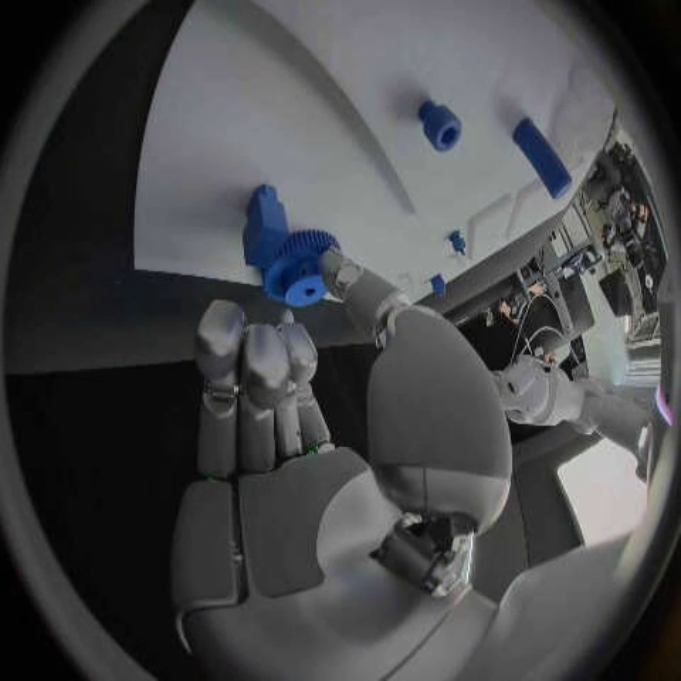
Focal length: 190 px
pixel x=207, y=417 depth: 71 mm
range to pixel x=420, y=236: 153 mm
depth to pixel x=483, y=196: 117 mm
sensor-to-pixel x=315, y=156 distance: 70 mm
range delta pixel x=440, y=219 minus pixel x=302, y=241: 31 mm
